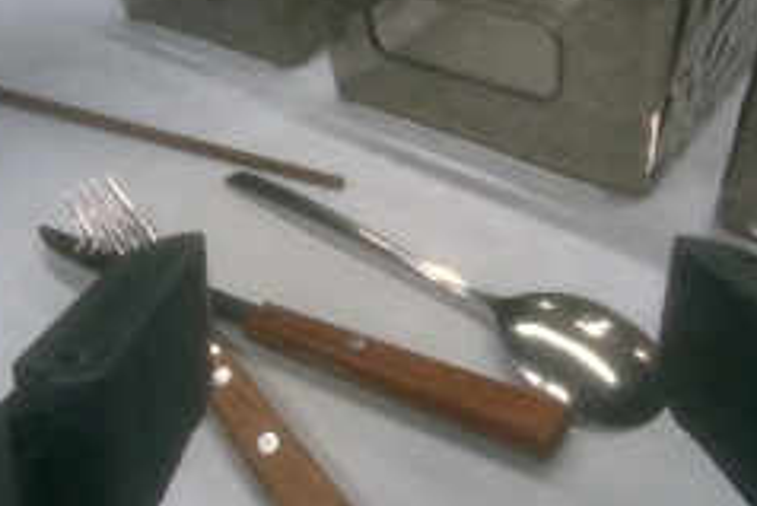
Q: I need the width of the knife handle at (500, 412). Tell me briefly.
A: That'd be about 0.014 metres.
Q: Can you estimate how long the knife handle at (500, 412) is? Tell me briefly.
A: I'd say 0.098 metres.
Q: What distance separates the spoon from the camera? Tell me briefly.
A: I'd estimate 0.201 metres.
